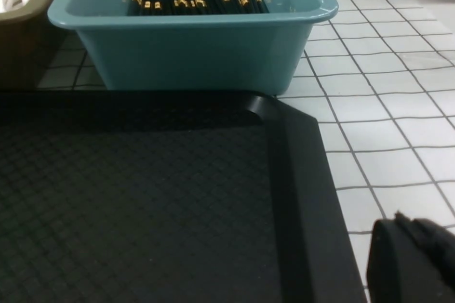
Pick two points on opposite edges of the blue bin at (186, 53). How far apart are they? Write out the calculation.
Physical size ≈ 19.7 cm
Edges: (56, 26), (312, 26)
Size in the image = 312 − 56 = 256 px
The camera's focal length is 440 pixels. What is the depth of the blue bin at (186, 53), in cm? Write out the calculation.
Distance = focal length × physical size / size in the image = 440 × 19.7 / 256 = 33.9 cm
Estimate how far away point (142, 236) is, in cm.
28.0
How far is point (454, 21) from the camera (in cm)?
53.4
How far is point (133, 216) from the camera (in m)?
0.294
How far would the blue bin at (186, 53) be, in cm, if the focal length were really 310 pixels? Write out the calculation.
Distance = focal length × physical size / size in the image = 310 × 19.7 / 256 = 23.9 cm
